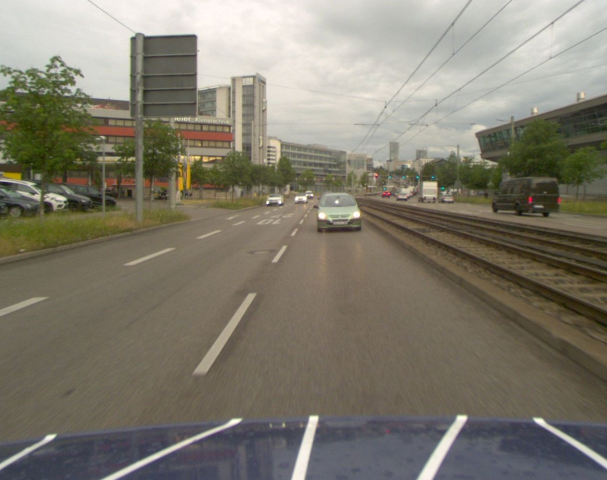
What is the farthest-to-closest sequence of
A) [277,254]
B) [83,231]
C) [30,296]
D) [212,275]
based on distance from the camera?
[83,231] → [277,254] → [212,275] → [30,296]

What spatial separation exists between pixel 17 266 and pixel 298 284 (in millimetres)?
7613

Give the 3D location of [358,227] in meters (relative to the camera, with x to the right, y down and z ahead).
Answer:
(2.32, -0.56, 18.26)

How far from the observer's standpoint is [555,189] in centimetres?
2596

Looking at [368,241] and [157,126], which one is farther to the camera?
[157,126]

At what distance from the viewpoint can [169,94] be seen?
1982cm

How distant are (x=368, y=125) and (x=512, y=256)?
18130 mm

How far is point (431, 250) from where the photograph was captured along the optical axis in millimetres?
11658

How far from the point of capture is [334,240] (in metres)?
14.8

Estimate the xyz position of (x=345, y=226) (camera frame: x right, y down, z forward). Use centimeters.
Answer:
(171, -58, 1765)

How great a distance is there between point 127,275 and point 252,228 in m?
11.2

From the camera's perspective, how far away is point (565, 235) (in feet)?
47.9

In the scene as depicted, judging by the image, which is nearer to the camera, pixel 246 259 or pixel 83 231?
pixel 246 259

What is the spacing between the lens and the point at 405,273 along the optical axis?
878cm

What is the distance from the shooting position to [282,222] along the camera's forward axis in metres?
24.0

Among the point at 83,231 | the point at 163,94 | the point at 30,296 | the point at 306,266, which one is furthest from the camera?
the point at 163,94

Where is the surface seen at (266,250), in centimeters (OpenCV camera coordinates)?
(-107, 28, 1298)

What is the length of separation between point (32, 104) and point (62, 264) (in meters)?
6.71

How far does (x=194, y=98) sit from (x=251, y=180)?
27470 mm

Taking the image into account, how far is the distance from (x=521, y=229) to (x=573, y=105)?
213 ft

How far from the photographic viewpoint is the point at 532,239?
14.6 meters

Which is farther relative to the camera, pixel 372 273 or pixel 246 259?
pixel 246 259

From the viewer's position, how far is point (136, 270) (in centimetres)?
1015
